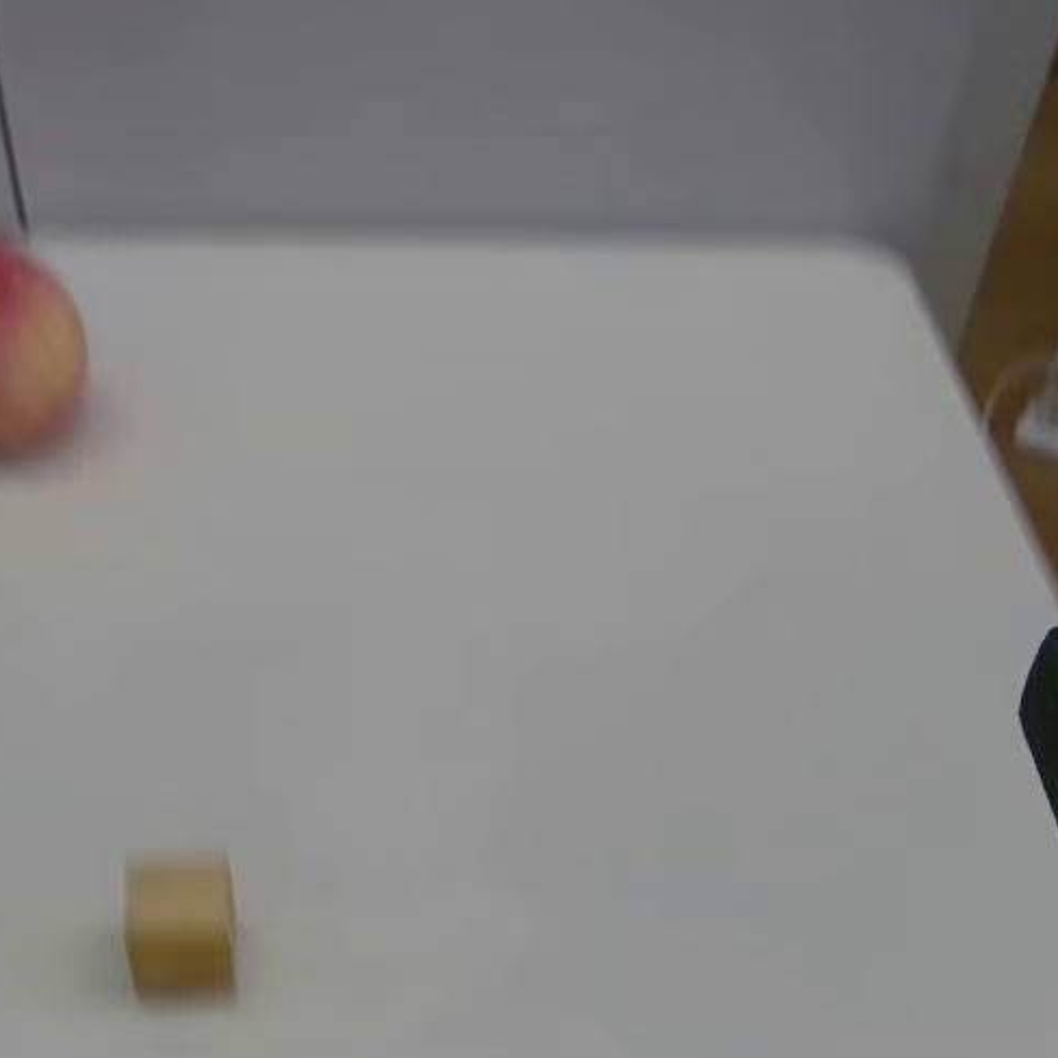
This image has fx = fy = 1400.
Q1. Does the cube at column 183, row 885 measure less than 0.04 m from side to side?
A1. yep

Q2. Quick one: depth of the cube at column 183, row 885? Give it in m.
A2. 0.361

